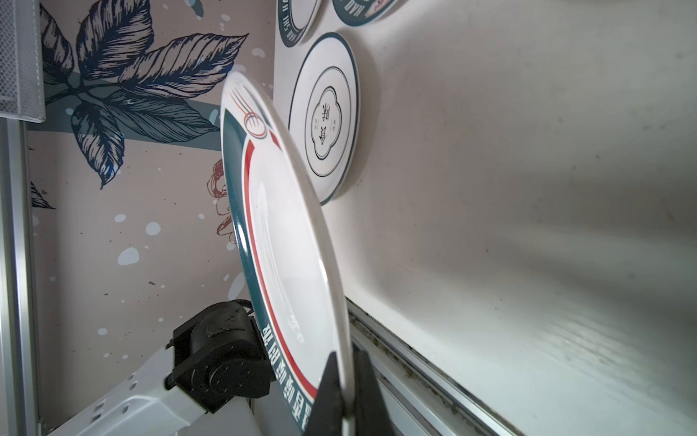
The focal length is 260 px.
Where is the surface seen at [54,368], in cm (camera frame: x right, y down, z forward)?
(-50.9, 24.3, 44.9)

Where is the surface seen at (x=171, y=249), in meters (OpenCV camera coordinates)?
(-0.353, 0.057, 0.514)

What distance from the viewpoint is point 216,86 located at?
0.513 meters

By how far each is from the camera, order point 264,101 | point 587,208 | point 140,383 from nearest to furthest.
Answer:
point 264,101 < point 587,208 < point 140,383

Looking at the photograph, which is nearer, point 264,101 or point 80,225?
point 264,101

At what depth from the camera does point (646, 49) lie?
0.099m

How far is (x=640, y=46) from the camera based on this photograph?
100mm

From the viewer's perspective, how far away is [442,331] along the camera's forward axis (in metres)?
0.180

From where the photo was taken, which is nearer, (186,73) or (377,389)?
(377,389)

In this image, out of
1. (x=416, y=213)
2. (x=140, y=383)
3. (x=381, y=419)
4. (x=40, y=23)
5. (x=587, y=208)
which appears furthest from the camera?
(x=40, y=23)

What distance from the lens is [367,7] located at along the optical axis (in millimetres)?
227

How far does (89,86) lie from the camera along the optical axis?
42.2 cm

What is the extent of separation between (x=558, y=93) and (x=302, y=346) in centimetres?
17.9

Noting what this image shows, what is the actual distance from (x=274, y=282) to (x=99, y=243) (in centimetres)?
47.8

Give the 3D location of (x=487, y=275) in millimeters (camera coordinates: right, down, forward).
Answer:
(82, 31, 153)

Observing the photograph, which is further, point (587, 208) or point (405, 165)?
point (405, 165)

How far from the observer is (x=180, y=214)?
0.514m

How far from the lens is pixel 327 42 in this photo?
0.922ft

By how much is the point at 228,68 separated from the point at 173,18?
107 millimetres

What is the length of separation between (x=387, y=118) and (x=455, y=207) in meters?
0.099

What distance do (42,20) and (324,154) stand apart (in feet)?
1.578

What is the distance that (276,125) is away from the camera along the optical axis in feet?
0.269

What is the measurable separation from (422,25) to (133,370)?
71.0 centimetres
